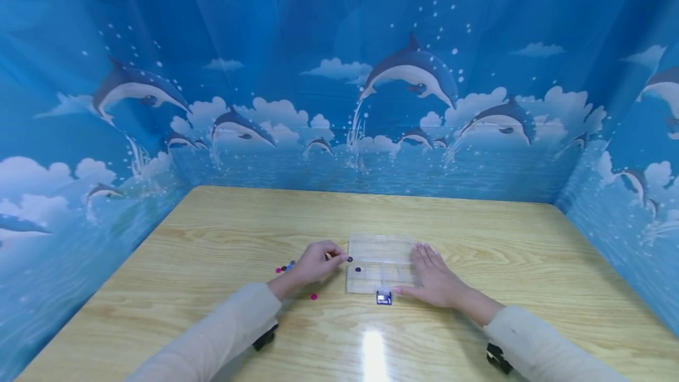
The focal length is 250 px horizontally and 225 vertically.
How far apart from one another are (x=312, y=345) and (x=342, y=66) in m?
0.54

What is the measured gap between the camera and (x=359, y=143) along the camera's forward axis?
1.935ft

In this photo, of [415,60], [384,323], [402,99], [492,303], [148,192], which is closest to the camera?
[492,303]

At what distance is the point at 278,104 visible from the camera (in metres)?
0.54

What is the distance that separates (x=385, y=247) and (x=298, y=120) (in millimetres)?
370

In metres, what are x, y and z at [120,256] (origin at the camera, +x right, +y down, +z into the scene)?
(-0.458, 0.151, 0.525)

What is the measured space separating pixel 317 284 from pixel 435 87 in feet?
1.58

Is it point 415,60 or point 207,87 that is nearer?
point 415,60

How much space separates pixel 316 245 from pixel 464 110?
429mm

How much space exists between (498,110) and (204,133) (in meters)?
0.67

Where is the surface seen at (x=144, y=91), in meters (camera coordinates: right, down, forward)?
(-0.410, -0.232, 0.527)

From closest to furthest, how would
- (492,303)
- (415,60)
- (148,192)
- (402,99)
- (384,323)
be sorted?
(492,303), (384,323), (415,60), (402,99), (148,192)

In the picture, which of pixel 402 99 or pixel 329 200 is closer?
pixel 402 99

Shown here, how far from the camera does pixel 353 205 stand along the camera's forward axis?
664 mm

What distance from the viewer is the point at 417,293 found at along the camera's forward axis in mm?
433

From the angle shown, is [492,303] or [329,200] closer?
[492,303]

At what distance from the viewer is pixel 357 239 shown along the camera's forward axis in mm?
571

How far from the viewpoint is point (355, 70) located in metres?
0.48

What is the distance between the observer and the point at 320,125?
57.7 cm

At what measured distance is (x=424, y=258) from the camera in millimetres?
489

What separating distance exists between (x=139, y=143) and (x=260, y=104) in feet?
0.85

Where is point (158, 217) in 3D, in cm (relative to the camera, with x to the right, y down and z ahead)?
(-44.1, 7.0, 61.0)

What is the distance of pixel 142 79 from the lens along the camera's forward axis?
0.52 metres
